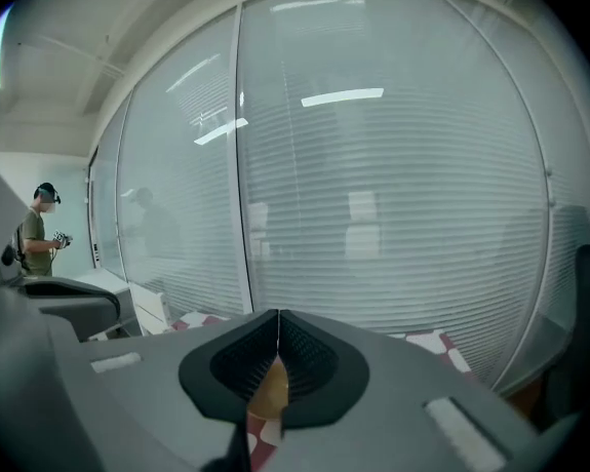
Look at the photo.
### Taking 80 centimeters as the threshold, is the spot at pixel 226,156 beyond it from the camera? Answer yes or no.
No.

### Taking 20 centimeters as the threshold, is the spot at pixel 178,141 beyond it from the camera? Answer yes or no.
Yes.

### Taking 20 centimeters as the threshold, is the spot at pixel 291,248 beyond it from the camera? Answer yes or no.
Yes.

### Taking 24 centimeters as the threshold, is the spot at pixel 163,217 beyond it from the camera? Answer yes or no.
Yes.

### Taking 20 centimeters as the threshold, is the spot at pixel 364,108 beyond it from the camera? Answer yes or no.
Yes.

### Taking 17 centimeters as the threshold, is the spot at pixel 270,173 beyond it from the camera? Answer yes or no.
Yes.

